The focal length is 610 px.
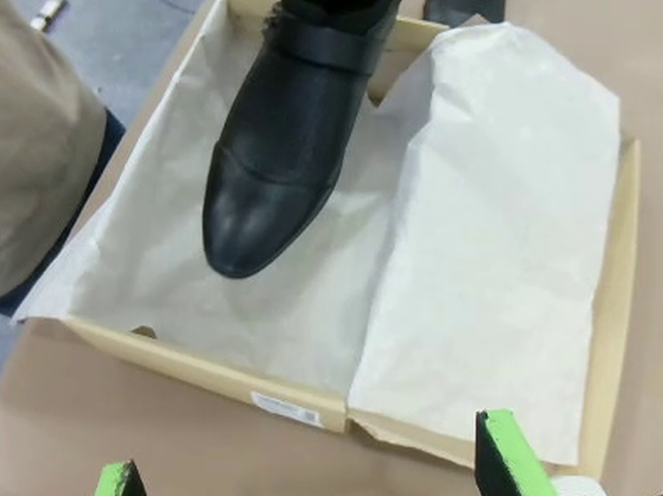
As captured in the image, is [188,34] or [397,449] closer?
[397,449]

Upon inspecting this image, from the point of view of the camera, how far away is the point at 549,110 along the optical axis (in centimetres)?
50.3

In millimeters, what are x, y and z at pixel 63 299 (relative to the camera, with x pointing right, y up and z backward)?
(-189, -37, -404)

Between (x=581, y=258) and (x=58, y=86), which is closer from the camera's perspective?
(x=581, y=258)

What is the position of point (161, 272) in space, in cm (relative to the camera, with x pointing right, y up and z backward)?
(-14.3, -2.1, -50.0)

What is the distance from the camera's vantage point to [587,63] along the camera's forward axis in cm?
63.4

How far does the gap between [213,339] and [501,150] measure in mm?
290

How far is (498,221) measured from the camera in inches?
18.61

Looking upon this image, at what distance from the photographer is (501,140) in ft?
1.58

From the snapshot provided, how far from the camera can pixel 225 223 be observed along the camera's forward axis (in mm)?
376

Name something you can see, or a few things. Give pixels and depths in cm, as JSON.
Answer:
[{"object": "box", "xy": [225, 378], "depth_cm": 38.9}, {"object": "held shoe", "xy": [294, 127], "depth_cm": 37.0}]

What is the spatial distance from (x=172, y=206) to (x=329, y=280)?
15.0 cm

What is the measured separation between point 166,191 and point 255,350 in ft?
0.50

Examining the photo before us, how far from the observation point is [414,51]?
537mm

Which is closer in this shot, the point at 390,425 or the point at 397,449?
the point at 390,425

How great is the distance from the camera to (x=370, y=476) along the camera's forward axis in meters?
0.47

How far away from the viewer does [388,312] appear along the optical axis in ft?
1.30

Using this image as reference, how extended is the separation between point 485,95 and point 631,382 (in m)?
0.28
